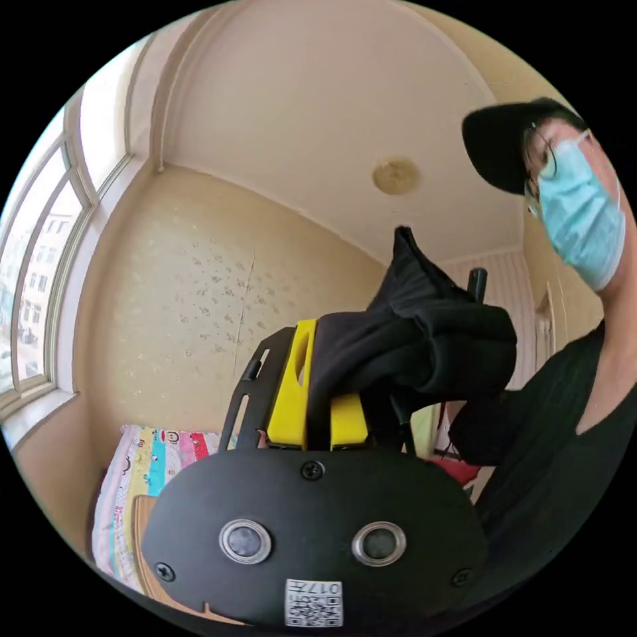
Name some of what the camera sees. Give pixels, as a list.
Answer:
- bed (143, 458)
- black pants (424, 345)

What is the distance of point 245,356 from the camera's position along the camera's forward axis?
134.5cm
